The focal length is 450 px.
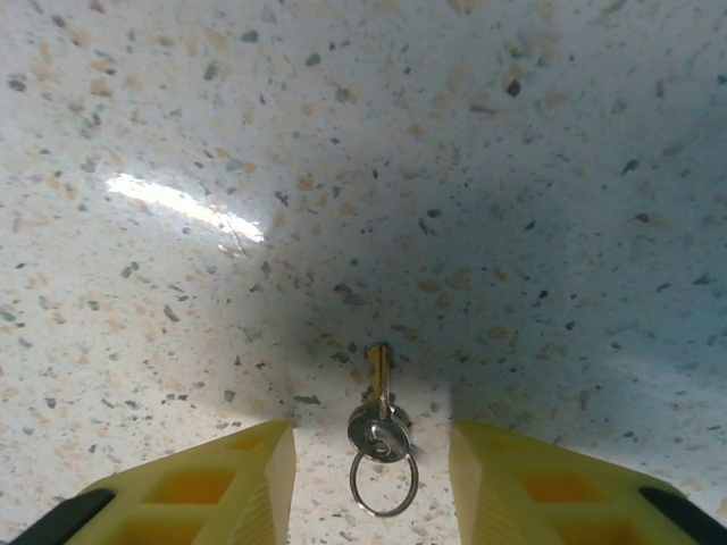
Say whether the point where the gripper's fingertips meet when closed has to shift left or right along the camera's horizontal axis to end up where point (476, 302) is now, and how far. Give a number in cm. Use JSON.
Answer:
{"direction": "right", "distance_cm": 1.9}

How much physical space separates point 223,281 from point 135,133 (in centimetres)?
3.0

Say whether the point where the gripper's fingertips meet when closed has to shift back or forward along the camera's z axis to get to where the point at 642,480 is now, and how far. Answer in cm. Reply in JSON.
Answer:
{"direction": "back", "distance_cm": 2.8}

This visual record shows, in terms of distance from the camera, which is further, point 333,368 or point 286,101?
point 333,368

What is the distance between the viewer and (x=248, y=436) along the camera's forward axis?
8.3cm

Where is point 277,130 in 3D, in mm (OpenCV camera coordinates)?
(-14, -24, 72)

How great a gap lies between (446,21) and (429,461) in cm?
8.7

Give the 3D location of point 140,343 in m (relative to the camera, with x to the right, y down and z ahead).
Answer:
(-0.048, 0.014, 0.095)

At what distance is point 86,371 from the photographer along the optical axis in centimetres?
10.1

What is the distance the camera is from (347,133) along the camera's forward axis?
0.231 ft

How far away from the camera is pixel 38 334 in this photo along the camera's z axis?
97mm

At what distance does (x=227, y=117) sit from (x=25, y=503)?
0.430ft

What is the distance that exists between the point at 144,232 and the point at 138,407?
1.81 inches

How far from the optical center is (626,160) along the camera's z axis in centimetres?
6.7

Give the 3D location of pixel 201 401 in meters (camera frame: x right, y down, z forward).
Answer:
(-0.037, 0.028, 0.101)

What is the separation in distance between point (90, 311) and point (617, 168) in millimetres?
103

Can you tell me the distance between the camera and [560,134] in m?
0.067

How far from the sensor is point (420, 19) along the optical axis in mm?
62

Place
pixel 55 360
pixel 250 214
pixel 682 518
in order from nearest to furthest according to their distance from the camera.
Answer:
pixel 682 518
pixel 250 214
pixel 55 360

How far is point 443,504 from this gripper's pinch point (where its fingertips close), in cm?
3.0

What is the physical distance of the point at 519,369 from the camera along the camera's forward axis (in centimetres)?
8.7

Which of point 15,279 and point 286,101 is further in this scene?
point 15,279

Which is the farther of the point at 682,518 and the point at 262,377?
the point at 262,377

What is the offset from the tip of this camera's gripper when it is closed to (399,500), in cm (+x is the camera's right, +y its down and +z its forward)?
(0.7, 2.0, 1.5)

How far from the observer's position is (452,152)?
0.230ft

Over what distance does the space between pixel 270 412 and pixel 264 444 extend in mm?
21

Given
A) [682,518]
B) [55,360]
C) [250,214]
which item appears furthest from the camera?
[55,360]
